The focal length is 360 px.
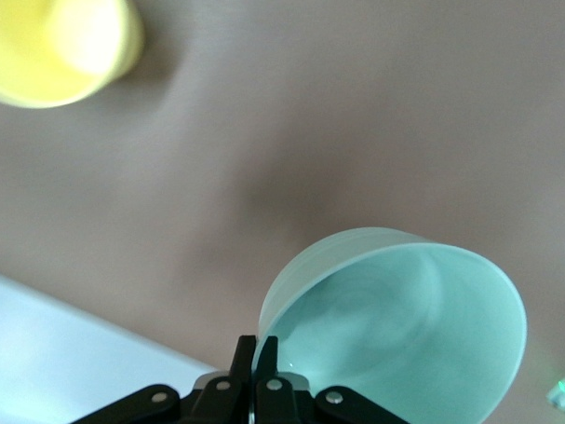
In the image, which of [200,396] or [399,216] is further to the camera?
[399,216]

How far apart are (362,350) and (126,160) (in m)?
0.199

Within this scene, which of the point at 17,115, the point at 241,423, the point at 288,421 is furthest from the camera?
the point at 17,115

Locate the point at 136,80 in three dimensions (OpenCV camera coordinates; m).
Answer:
(-0.095, -0.085, 0.234)

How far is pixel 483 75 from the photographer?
0.850 ft

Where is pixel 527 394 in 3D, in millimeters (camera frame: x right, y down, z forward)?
(258, 192, 375)

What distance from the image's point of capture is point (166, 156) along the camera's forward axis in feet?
0.835

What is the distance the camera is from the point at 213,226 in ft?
0.918

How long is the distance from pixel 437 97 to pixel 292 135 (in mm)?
109

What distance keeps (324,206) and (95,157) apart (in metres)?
0.169

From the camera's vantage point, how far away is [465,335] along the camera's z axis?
18.2 cm

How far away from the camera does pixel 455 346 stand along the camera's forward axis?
18.6cm

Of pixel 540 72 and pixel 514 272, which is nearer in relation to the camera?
pixel 540 72

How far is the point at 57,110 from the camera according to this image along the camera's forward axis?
233mm

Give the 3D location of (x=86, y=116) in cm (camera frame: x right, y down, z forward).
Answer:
(-13.0, -6.3, 23.7)

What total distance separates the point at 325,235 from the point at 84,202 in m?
0.183

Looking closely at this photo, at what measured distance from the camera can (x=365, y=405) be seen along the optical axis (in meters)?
0.104

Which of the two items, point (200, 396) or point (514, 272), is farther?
point (514, 272)

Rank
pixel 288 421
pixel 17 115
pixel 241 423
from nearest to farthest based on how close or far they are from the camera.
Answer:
pixel 288 421
pixel 241 423
pixel 17 115

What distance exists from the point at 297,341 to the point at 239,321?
123mm

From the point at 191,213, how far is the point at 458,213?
0.714ft

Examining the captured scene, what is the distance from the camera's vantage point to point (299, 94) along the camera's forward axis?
0.250 metres

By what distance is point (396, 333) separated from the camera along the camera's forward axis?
0.205 metres
